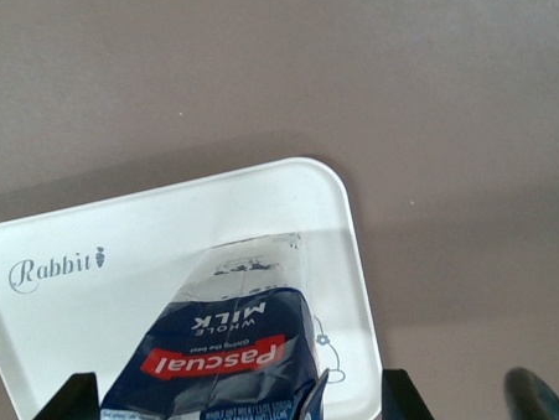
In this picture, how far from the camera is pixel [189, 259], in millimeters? 355mm.
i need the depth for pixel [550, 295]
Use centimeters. 35.2cm.
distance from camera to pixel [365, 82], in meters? 0.322m.
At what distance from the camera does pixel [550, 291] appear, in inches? 13.8in.
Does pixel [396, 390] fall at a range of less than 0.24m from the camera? Yes.
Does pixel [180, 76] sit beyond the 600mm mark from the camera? No.
